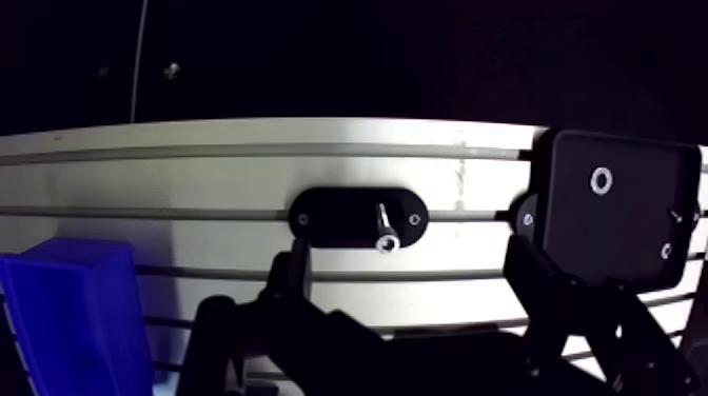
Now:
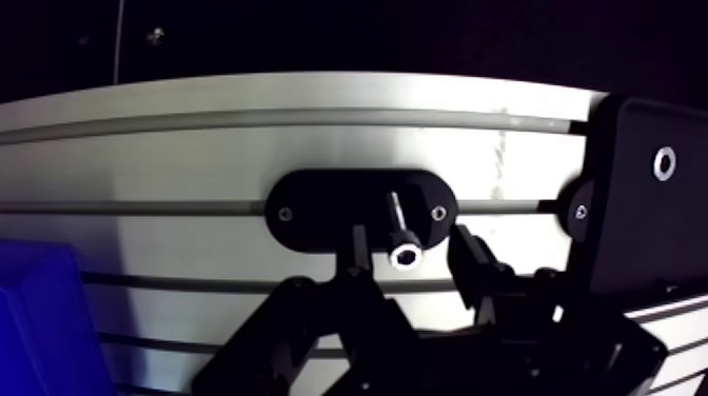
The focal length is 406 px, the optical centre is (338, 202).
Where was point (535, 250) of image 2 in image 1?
[492, 249]
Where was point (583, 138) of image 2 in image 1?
[528, 163]
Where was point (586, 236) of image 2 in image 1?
[533, 238]
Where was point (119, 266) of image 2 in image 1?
[170, 260]
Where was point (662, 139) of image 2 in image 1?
[597, 161]
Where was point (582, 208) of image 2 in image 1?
[528, 216]
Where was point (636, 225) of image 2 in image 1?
[579, 231]
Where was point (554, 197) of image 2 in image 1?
[507, 208]
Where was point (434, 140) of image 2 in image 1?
[411, 166]
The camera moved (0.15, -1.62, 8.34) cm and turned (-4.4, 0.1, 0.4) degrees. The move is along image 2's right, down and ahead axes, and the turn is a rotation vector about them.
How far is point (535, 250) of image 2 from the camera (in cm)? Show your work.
Match in image 1: (492, 249)
Lens distortion: too large to triangulate
Depth ≈ 23.4 cm
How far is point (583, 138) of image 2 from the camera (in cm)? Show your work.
Match in image 1: (528, 163)
Lens distortion: too large to triangulate
Depth ≈ 21.5 cm
